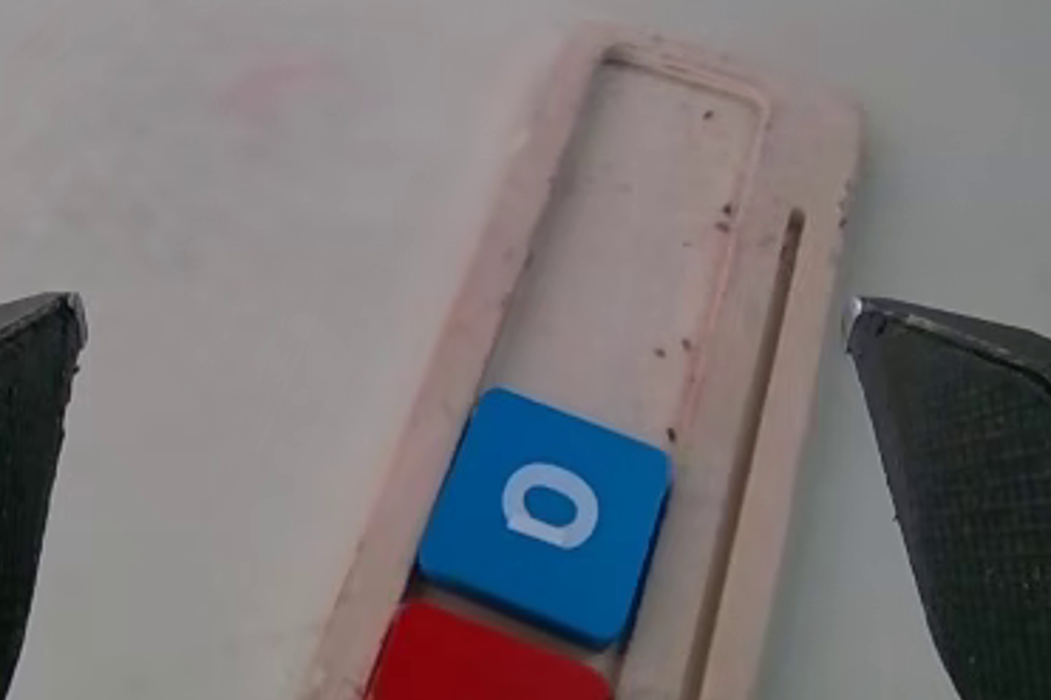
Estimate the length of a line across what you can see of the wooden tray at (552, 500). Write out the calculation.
Real size ~ 6.2 cm
Edges: (389, 467), (783, 547)
Size in the image = sqrt((783 - 389)**2 + (547 - 467)**2) = 402 px
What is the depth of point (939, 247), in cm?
20.5
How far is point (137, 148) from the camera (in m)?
0.216
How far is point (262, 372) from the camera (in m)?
0.191
